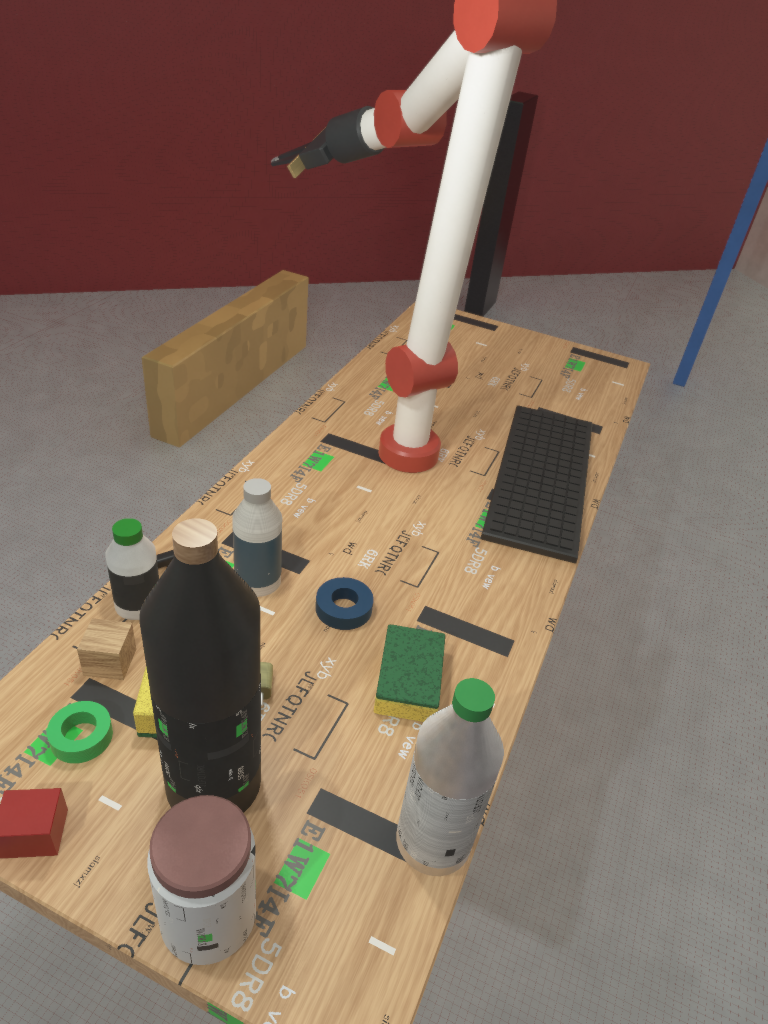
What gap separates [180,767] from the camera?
621 millimetres

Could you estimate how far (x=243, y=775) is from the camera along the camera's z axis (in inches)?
25.59

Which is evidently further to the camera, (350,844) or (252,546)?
(252,546)

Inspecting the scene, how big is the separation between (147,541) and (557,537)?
0.53 m

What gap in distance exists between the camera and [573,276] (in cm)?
354.3

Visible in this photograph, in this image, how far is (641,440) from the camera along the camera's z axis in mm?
2465

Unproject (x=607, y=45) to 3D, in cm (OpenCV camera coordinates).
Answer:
(87.3, -182.3, 294.0)

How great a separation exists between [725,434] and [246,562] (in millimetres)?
2163

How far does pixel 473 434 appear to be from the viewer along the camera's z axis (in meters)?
1.22

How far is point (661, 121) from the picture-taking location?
321.5cm

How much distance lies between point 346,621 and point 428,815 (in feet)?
0.96

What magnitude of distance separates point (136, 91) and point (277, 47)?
0.50 metres

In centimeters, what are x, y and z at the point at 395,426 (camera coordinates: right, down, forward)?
(1.7, -12.7, 111.4)

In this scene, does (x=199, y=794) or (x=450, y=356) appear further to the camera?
(x=450, y=356)

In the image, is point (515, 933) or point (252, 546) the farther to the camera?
point (515, 933)

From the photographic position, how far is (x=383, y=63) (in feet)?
8.94

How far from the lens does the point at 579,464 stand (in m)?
1.16
